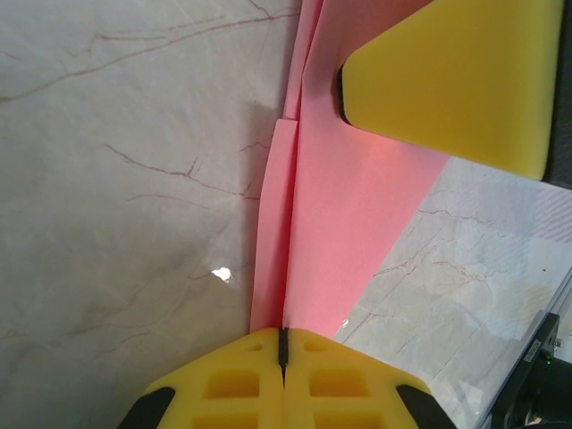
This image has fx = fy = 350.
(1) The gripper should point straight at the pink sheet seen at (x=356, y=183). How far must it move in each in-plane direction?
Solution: 2.2 cm right / 3.4 cm up
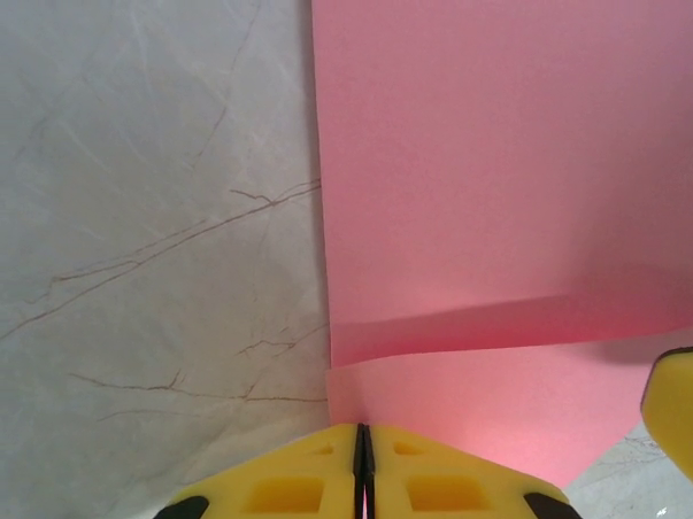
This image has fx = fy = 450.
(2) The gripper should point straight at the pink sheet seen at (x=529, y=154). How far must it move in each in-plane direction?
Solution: 3.5 cm right / 5.4 cm up
